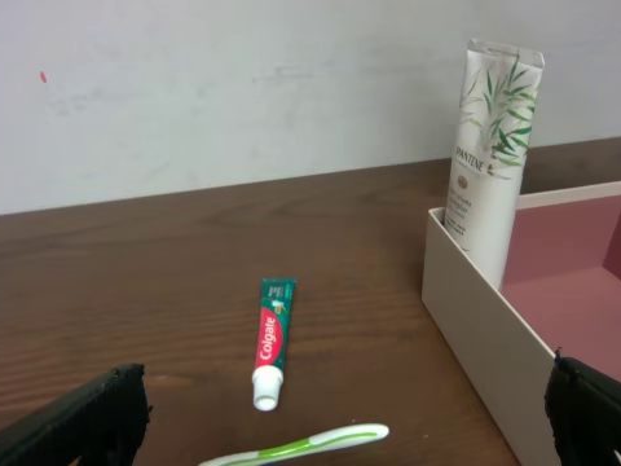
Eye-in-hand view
<question>farther from camera: pixel (594, 350) than pixel (489, 66)? (yes/no)</question>
<answer>yes</answer>
<question>Depth to pixel (456, 25), please.</question>
<answer>0.552 m</answer>
<question>Estimate depth: pixel (588, 221).</question>
<answer>0.355 m</answer>
<question>Between pixel (313, 282) and pixel (154, 114), which is at greater depth?</question>
<answer>pixel (154, 114)</answer>
